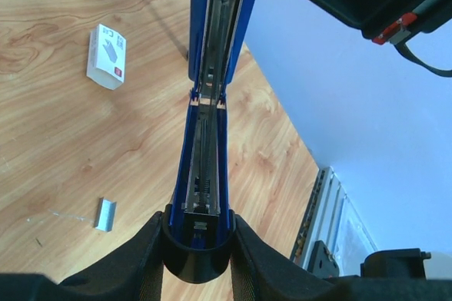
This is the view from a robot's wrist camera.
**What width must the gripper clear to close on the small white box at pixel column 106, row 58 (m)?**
Something like 0.033 m.

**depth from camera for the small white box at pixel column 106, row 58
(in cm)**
The depth is 30.1 cm.

